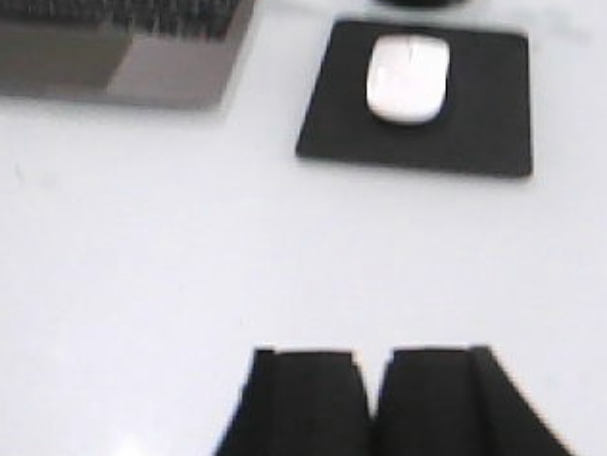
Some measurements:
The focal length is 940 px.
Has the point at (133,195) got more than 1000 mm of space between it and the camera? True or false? False
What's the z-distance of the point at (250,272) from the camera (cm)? 56.5 cm
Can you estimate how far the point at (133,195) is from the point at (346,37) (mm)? 242 mm
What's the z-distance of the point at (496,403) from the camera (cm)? 10.4 cm
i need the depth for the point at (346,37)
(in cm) 75.9 cm
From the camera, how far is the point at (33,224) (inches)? 23.5 in
